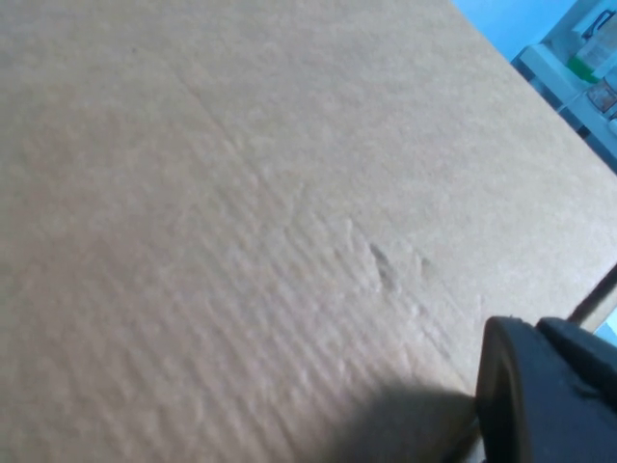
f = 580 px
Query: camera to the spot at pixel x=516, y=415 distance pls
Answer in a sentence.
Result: The spot at pixel x=516, y=415 sits 8.4 cm from the camera.
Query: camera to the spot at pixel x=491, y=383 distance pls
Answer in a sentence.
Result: The spot at pixel x=491, y=383 sits 10.9 cm from the camera.
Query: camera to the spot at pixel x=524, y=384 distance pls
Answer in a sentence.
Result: The spot at pixel x=524, y=384 sits 8.8 cm from the camera.
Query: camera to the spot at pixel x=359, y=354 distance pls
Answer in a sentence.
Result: The spot at pixel x=359, y=354 sits 12.1 cm from the camera.
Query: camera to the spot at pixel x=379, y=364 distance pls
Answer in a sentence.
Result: The spot at pixel x=379, y=364 sits 12.2 cm from the camera.
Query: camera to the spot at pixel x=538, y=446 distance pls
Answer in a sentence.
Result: The spot at pixel x=538, y=446 sits 7.3 cm from the camera.
